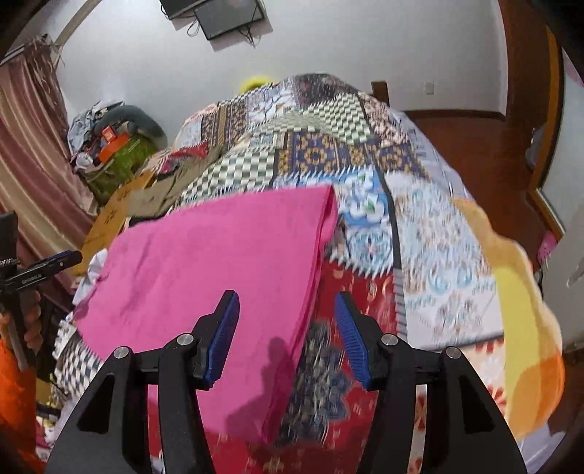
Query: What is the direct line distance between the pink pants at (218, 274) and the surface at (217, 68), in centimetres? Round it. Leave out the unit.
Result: 157
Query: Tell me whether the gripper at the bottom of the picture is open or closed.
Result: The gripper is open.
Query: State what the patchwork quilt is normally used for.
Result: Covering a bed for warmth
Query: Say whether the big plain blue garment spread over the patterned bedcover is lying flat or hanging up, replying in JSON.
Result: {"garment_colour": "pink", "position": "lying flat", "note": "The big plain garment is pink, not blue."}
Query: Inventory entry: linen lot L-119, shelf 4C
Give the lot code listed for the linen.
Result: L-119
